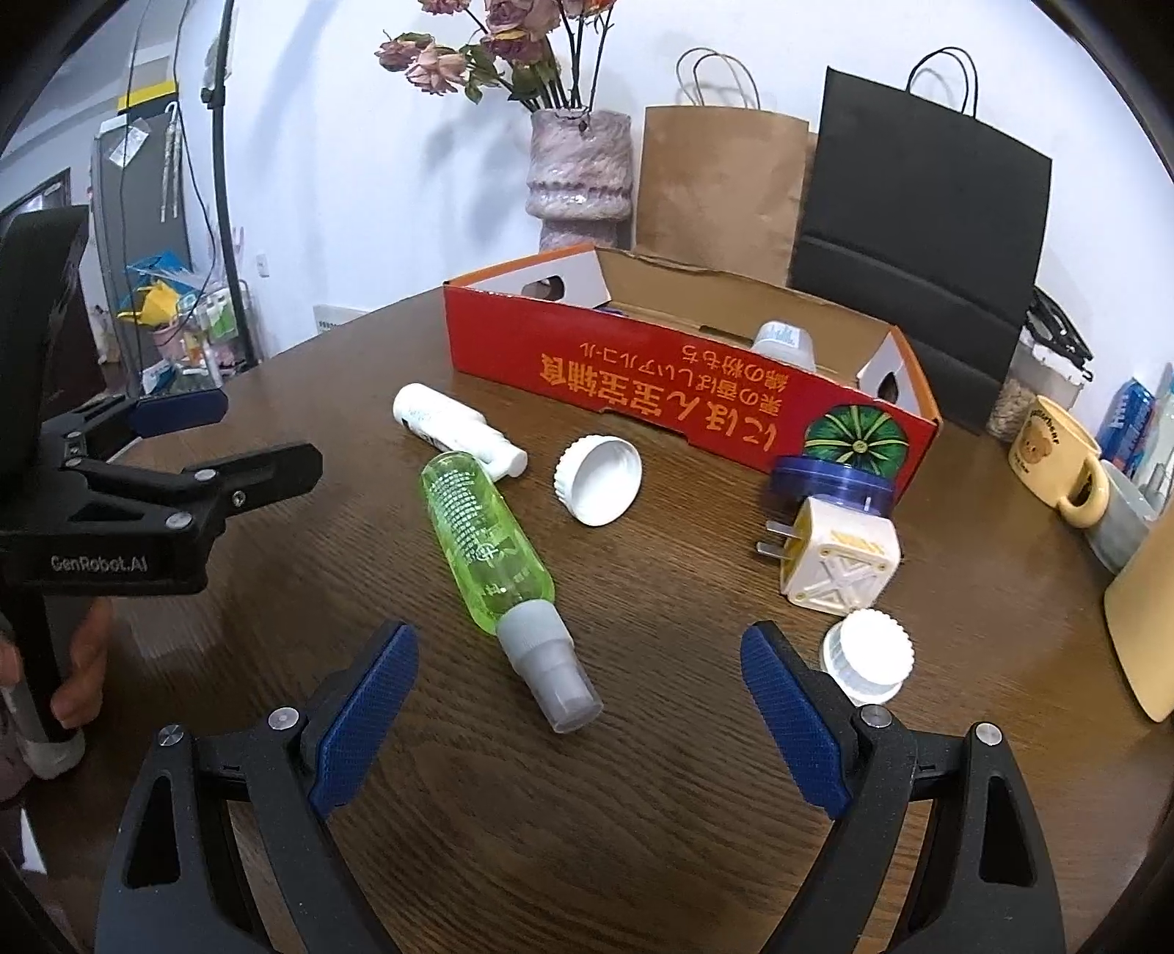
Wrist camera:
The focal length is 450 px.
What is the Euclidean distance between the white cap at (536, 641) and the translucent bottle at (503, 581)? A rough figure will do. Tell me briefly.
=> 24 millimetres
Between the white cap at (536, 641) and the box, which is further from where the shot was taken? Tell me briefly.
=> Looks like the box.
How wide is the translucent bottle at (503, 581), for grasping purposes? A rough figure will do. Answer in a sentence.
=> That'd be about 30 millimetres.
